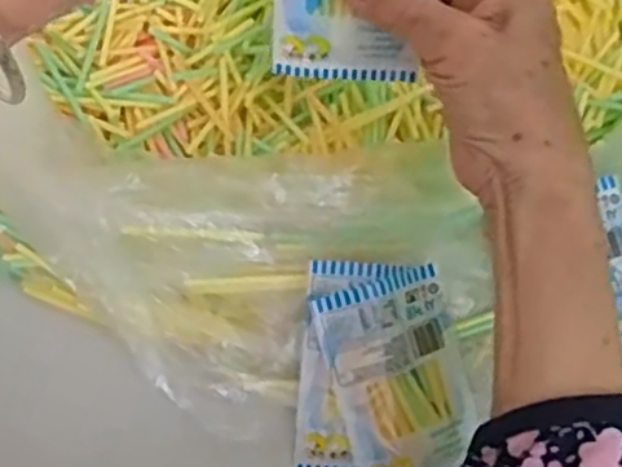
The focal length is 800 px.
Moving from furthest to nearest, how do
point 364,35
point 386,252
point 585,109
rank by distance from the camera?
point 585,109 → point 386,252 → point 364,35

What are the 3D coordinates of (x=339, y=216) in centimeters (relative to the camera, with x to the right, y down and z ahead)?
(1.3, -0.8, 38.7)

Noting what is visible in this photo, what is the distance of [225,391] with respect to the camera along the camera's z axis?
0.38m

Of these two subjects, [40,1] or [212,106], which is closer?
[40,1]

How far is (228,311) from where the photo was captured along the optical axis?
0.41 meters

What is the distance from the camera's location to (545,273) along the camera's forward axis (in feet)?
1.01

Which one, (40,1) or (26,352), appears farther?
(26,352)

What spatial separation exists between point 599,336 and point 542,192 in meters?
0.06

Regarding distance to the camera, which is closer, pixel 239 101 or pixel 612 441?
pixel 612 441

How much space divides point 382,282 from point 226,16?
181 mm

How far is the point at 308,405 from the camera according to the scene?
1.275 ft

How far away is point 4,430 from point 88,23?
0.23 metres

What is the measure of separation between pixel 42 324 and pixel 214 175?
12.2 cm

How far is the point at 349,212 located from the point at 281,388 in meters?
0.09

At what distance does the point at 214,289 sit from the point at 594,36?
0.846 feet

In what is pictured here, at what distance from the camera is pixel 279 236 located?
0.39m

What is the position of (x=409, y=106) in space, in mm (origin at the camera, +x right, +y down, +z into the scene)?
(53, -69, 449)

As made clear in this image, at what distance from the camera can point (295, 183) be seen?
380 mm

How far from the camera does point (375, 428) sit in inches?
15.04

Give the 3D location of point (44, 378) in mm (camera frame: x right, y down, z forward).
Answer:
(-139, 75, 403)

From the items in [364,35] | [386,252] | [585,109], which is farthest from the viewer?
[585,109]

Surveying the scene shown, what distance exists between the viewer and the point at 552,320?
0.998ft

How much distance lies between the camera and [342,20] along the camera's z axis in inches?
14.01
